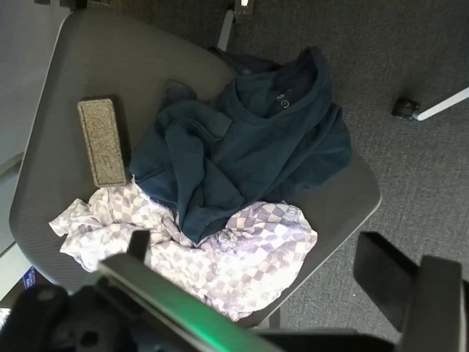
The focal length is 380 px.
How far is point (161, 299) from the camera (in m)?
0.098
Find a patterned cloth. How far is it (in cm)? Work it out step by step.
Pixel: (235, 269)
Edge pixels: (57, 234), (299, 267)
Size in pixels = √((299 − 57)² + (267 − 234)²) = 244 px
Real size ≈ 37.1 cm
Depth = focal length × real size ÷ size in pixels = 380 × 37.1 ÷ 244 = 57.8 cm
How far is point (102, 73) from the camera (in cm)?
50.4
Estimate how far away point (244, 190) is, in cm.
48.4
